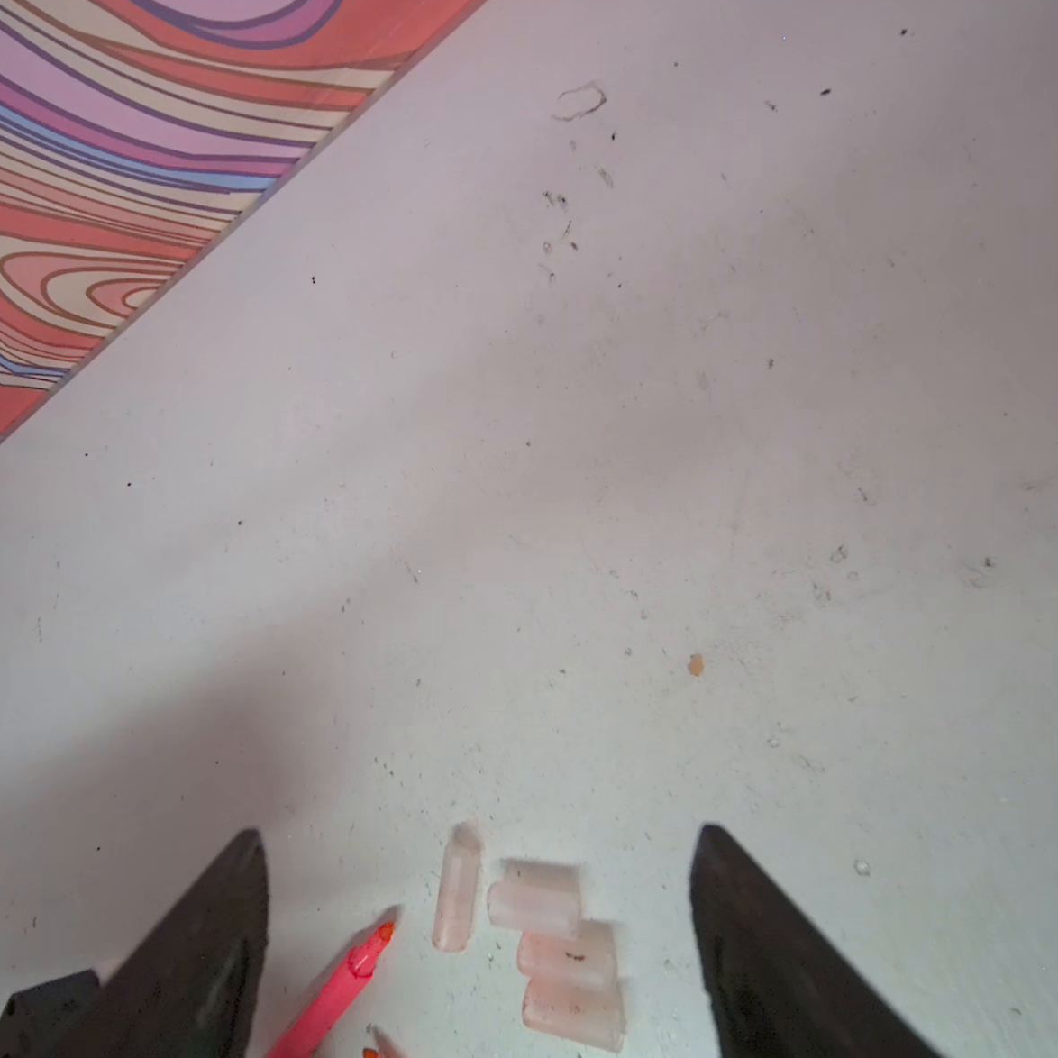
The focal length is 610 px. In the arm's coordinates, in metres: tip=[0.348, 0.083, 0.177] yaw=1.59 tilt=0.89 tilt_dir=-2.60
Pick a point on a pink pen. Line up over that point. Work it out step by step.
Pink pen: pixel (351, 980)
Spot straight below the gripper: (689, 762)
Offset right in the picture ~ -0.160 m
Offset up in the picture ~ -0.095 m
Picture right, in the arm's axes = (cos(yaw), sin(yaw)) = (cos(1.59), sin(1.59)) = (-0.019, 1.000)
Picture up, in the arm's axes = (-sin(yaw), cos(yaw)) = (-1.000, -0.019)
Move = offset right * picture right + offset up * picture up = -0.160 * (-0.019, 1.000) + (-0.095) * (-1.000, -0.019) = (0.098, -0.158) m
New position = tip + move = (0.348, 0.083) + (0.098, -0.158) = (0.446, -0.075) m
Distance to move = sqrt(0.098**2 + (-0.158)**2) = 0.186 m
Lined up before moving (within 0.02 m)? 0.186 >= 0.02, so no
